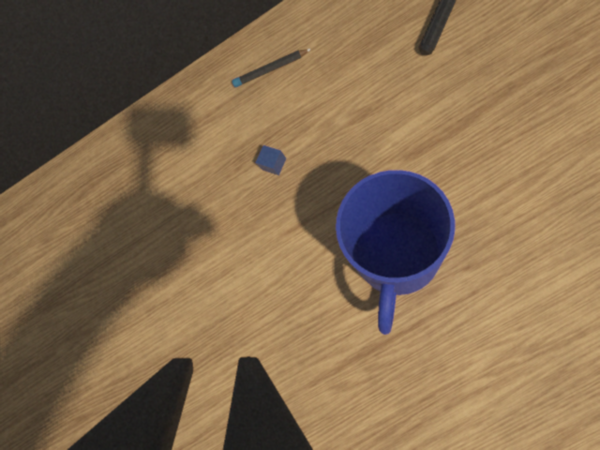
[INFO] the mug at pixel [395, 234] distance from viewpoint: 0.395 m
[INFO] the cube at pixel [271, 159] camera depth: 0.430 m
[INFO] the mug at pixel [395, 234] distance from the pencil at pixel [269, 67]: 0.247 m
